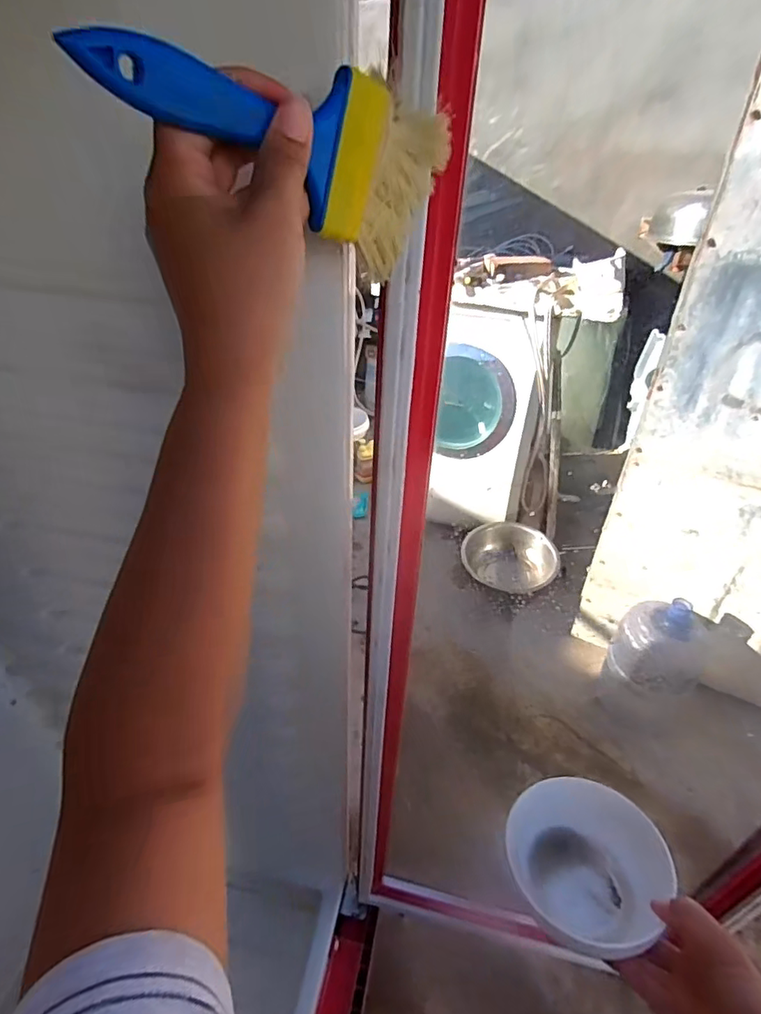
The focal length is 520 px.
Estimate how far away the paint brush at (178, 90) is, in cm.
23.6
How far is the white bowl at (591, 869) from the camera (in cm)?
48.1
